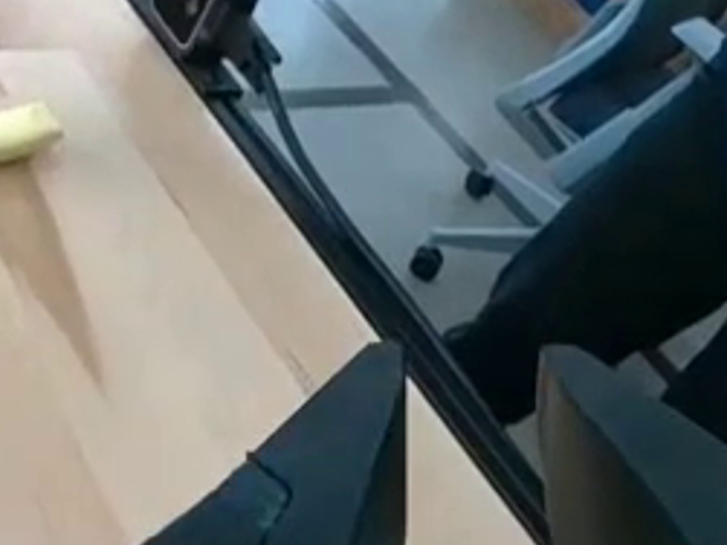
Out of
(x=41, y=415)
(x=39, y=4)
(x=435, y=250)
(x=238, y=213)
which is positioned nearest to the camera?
(x=41, y=415)

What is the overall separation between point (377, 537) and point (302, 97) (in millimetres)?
1970

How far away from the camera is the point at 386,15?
96.63 inches

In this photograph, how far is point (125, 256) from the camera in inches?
14.55

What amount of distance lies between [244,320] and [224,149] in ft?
0.353

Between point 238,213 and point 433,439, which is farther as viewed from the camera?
point 238,213

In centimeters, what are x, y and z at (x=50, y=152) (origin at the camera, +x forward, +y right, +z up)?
(39.3, -13.0, 5.0)

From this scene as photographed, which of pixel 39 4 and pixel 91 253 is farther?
pixel 39 4

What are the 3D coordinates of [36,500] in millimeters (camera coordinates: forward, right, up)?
(284, -96, -67)

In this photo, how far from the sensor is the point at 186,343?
13.82 inches

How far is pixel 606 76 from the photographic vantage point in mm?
1482

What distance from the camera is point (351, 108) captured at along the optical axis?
2053 mm

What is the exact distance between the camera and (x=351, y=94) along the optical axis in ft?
6.874

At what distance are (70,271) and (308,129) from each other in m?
1.602

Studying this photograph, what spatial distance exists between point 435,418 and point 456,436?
1.1 cm

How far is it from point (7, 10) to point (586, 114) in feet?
3.978

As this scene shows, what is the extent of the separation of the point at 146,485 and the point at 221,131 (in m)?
0.202

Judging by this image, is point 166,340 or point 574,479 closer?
point 574,479

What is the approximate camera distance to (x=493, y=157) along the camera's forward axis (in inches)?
84.19

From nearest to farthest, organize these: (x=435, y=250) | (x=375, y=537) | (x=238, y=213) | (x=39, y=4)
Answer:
(x=375, y=537)
(x=238, y=213)
(x=39, y=4)
(x=435, y=250)

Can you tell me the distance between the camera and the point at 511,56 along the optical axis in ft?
8.495

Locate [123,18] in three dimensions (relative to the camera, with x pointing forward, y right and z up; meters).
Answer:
(0.487, -0.124, 0.132)

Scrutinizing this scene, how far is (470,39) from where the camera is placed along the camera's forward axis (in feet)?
8.405
